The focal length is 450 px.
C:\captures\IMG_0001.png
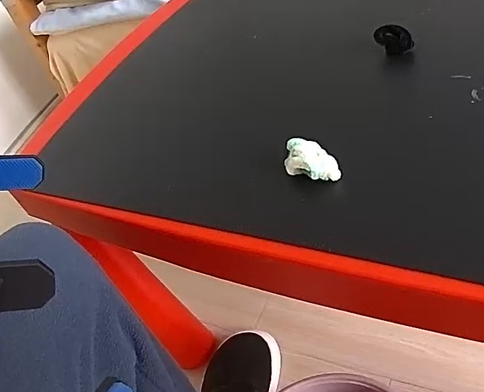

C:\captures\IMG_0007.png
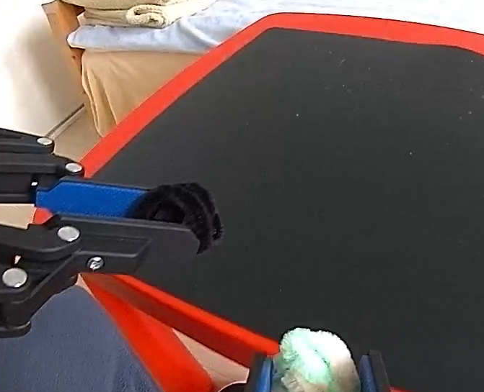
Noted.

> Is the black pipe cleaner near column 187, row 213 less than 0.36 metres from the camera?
Yes.
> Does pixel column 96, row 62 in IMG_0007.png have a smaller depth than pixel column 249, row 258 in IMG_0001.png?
No.
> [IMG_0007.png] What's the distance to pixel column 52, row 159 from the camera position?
0.168 metres.
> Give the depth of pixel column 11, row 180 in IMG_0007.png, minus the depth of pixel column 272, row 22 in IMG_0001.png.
-0.288 metres.
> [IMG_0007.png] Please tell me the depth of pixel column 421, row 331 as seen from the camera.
0.244 metres.
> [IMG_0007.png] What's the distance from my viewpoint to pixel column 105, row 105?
1.172 metres.
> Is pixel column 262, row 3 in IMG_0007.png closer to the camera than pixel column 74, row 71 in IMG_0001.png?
Yes.
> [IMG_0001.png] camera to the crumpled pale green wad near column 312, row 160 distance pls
0.261 metres.
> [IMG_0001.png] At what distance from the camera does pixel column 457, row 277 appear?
0.198 metres.
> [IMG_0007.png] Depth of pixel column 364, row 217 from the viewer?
0.323 metres.
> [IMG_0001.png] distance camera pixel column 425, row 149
0.261 metres.
